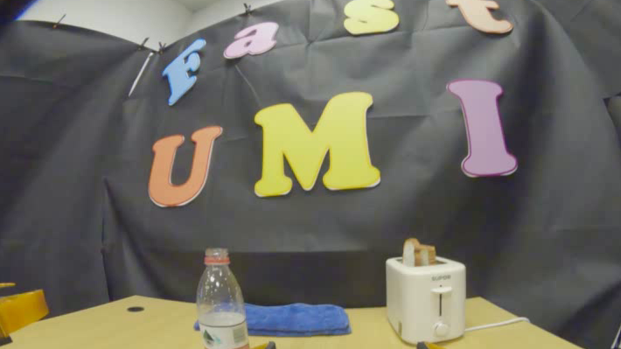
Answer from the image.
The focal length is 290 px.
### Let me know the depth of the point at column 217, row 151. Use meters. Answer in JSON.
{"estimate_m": 0.883}

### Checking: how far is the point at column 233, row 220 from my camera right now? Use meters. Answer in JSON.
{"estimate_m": 0.807}

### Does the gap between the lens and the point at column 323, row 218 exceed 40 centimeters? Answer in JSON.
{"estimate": true}

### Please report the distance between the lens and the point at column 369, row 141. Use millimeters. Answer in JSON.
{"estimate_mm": 758}

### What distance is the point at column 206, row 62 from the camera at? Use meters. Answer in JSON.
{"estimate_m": 1.017}

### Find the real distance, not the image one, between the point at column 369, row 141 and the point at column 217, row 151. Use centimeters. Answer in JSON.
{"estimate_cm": 46.3}

